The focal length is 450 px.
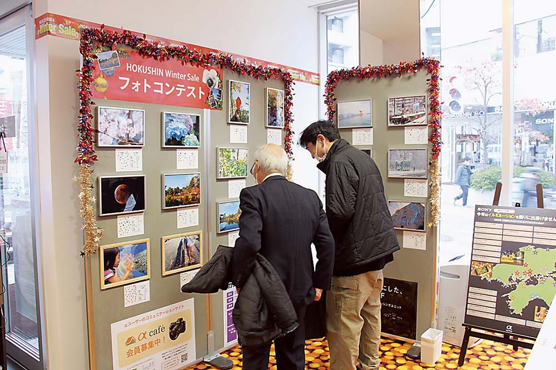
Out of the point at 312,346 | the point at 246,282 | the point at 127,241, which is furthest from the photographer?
the point at 312,346

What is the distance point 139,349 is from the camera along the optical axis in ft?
9.40

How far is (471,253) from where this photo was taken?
10.9 feet

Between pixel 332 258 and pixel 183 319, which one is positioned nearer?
pixel 332 258

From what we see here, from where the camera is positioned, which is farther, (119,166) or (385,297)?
(385,297)

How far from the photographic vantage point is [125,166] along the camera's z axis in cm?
273

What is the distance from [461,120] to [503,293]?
5.32 feet

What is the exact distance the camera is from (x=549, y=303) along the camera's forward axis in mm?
2984

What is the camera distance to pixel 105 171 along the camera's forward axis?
2623 millimetres

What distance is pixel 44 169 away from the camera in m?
2.67

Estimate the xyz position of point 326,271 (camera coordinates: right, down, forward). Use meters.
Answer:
(0.27, 0.48, 2.51)

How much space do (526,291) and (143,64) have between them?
9.59 feet

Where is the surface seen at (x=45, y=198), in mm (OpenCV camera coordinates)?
(-1375, 80, 2678)

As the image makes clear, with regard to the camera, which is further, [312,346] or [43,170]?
[312,346]

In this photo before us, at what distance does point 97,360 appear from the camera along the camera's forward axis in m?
2.65

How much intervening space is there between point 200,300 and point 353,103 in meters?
1.96

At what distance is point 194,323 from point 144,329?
41 cm

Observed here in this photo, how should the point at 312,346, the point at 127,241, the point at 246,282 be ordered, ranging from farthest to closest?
1. the point at 312,346
2. the point at 127,241
3. the point at 246,282

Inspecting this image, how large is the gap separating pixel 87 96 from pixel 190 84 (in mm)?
765

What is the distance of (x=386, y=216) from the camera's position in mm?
2818

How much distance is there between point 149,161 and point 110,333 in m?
1.06

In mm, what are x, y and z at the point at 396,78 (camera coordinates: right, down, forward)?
(920, -834, 3531)

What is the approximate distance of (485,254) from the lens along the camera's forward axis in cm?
326
